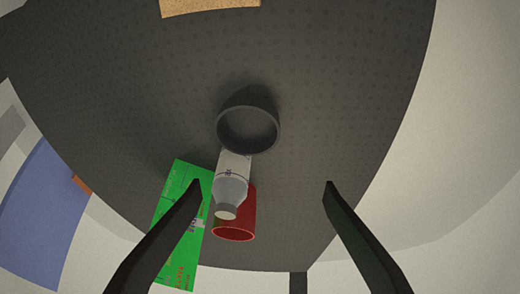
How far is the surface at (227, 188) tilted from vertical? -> About 31 deg
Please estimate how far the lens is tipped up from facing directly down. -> About 46 deg
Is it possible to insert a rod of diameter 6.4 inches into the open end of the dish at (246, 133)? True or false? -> False
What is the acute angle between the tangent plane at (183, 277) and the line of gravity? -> About 0 deg
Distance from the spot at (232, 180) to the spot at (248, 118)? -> About 3.6 inches
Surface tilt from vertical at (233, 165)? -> About 0 deg
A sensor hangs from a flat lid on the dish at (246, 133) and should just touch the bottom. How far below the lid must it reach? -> About 0.9 inches
